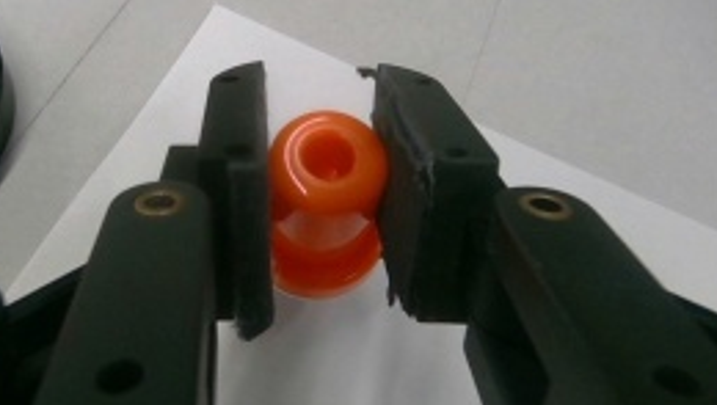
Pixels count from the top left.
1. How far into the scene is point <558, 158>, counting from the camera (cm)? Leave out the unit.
15.7
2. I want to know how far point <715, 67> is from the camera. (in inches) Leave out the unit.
7.3
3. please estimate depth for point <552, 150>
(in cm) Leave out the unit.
15.8
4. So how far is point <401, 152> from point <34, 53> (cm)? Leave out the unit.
10.2
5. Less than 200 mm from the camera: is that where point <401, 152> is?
Yes.
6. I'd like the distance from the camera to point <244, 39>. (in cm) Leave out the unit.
15.2
